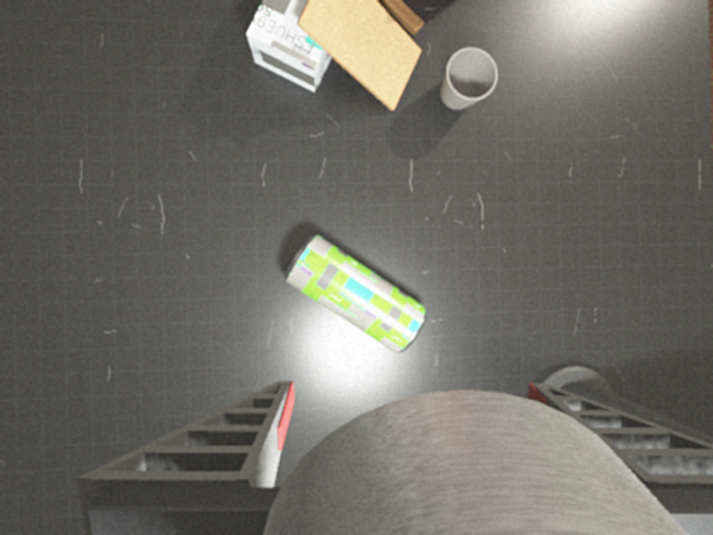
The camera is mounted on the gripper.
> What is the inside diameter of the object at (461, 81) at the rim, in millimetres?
47
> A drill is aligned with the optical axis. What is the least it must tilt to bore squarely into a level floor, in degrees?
5
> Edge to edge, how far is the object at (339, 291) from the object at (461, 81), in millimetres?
184
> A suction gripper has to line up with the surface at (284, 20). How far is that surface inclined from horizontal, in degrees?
0
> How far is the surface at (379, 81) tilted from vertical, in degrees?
55
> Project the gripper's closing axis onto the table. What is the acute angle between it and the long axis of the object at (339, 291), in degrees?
33
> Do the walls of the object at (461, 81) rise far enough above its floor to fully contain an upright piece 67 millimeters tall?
No.
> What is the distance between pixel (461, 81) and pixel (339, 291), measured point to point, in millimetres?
255
